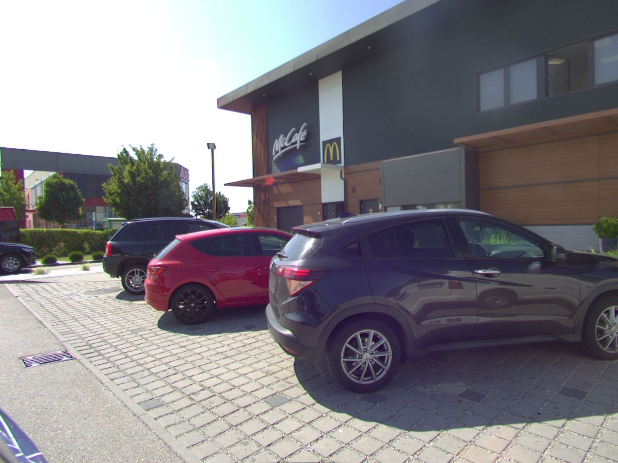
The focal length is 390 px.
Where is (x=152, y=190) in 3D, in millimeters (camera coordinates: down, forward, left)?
(-2359, 22976, 9361)

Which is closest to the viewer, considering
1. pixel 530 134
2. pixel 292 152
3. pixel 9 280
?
pixel 9 280

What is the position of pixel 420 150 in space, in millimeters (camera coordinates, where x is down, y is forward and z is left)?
(-3243, 15823, -4575)

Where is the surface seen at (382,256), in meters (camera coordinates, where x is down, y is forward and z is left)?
(0.22, 3.52, -0.67)

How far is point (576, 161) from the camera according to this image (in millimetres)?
11947

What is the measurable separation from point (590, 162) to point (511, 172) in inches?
87.6

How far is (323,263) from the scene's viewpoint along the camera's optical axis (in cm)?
342

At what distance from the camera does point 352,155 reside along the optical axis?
18.6 metres

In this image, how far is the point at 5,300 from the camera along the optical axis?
27.9 feet

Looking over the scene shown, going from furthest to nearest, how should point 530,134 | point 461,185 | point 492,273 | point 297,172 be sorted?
point 297,172, point 461,185, point 530,134, point 492,273

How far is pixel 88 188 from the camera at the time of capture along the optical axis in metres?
55.7

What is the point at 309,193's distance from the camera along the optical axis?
2089cm

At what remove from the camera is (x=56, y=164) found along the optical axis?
174ft

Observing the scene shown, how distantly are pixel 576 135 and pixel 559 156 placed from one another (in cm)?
73

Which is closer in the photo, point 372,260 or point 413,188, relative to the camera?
point 372,260

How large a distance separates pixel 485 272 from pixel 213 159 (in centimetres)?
1960

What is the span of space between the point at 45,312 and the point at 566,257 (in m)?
8.25

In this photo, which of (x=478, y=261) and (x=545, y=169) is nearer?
(x=478, y=261)

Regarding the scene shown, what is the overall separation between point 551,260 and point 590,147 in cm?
1047

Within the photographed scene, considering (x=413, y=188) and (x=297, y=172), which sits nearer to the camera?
(x=413, y=188)

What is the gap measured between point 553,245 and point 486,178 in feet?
36.8

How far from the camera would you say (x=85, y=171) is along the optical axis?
55358 mm

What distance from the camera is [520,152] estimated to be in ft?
43.0
